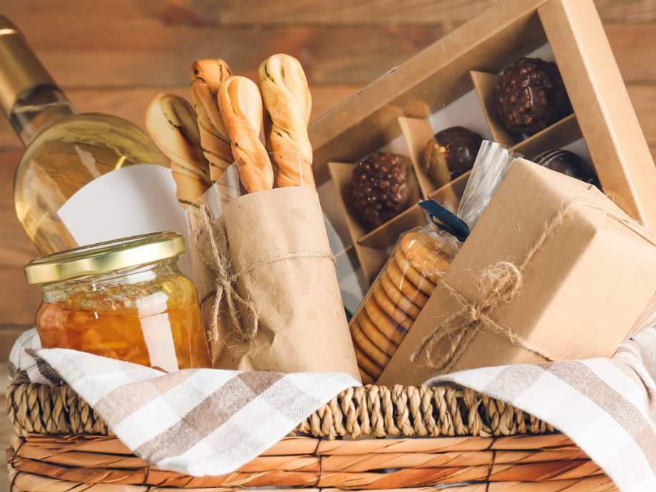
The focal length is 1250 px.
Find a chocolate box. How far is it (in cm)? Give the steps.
Position in the image: (466, 103)
Edge pixels: (317, 120), (643, 137)
Apparent size = sqrt((643 - 317)^2 + (137 - 120)^2) = 326 px
Actual size: about 20.1 cm
Depth = focal length * actual size / apparent size = 1250 * 20.1 / 326 = 77.1 cm
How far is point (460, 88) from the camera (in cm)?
81.3
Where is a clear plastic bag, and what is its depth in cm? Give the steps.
Position in the image: (418, 269)
Edge pixels: (357, 364), (502, 147)
Apparent size = sqrt((502 - 357)^2 + (364 - 147)^2) = 261 px
Actual size: about 14.9 cm
Depth = focal length * actual size / apparent size = 1250 * 14.9 / 261 = 71.4 cm
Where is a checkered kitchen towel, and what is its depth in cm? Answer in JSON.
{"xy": [278, 402], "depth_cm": 60.9}
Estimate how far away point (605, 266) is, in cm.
62.3
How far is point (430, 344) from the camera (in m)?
0.674
